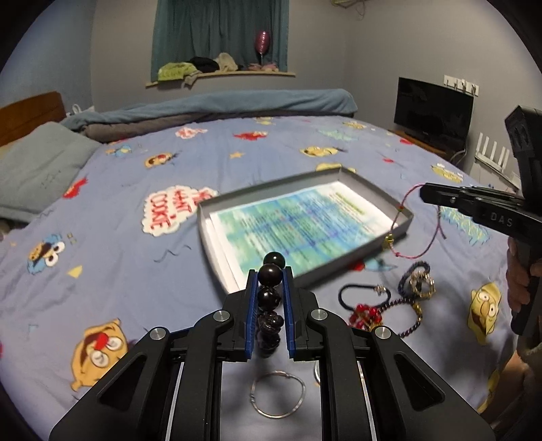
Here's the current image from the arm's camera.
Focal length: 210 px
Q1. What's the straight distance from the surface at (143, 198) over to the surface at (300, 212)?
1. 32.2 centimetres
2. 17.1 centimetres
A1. 1.

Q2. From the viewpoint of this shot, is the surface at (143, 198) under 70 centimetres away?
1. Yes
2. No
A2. 1.

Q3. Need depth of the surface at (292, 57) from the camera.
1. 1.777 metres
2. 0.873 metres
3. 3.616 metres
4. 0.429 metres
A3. 1.

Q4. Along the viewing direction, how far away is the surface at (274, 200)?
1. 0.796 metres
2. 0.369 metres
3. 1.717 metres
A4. 2.

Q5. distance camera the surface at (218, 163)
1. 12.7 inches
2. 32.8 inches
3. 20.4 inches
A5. 3.

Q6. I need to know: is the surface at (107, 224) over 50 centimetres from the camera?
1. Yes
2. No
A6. 2.

